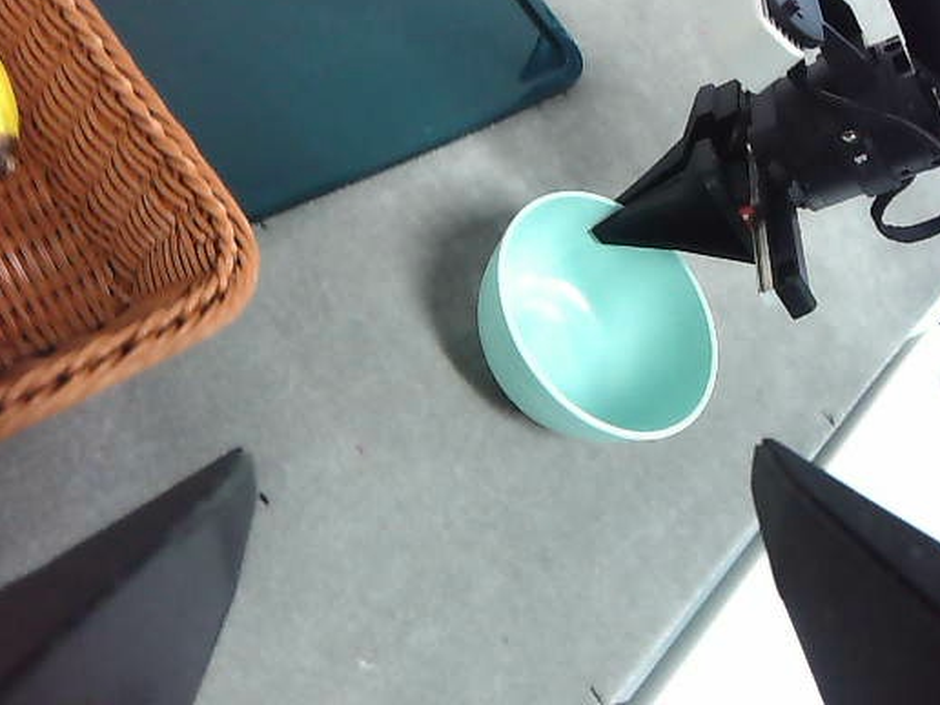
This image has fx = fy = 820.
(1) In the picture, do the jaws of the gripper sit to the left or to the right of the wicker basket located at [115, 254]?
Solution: right
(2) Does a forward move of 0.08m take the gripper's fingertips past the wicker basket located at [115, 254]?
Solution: no
